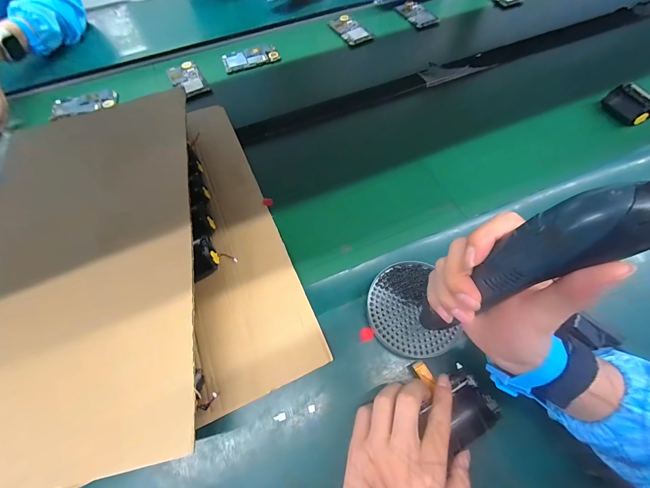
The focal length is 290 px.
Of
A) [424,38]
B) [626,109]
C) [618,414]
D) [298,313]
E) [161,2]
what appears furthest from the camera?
[161,2]

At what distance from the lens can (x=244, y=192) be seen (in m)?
0.462

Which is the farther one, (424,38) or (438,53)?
(438,53)

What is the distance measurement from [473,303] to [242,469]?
0.941ft

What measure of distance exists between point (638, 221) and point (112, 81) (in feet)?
2.778

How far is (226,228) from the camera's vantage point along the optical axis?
0.427 metres

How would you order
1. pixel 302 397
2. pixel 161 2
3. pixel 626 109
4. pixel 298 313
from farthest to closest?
pixel 161 2
pixel 626 109
pixel 298 313
pixel 302 397

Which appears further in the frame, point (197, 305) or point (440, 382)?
point (197, 305)

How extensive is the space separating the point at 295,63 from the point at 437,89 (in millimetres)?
313

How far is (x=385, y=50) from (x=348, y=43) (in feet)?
0.336

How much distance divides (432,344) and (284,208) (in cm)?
28.3

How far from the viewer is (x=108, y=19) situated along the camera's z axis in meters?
0.759

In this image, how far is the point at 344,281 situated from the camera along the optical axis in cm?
38.1

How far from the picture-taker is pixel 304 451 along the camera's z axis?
30.6 centimetres

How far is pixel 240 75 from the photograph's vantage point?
61.7 cm

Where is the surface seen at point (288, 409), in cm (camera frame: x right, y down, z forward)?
(-4.0, 18.2, 31.6)

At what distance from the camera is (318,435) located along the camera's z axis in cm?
31.2

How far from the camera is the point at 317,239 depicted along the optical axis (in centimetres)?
42.8

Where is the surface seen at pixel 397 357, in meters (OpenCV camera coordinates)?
(0.086, 0.135, 0.339)

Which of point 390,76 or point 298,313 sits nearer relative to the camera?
point 298,313

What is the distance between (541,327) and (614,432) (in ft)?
0.458

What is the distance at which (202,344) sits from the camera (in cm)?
34.5

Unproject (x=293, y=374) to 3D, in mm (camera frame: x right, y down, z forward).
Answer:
(-35, 148, 323)
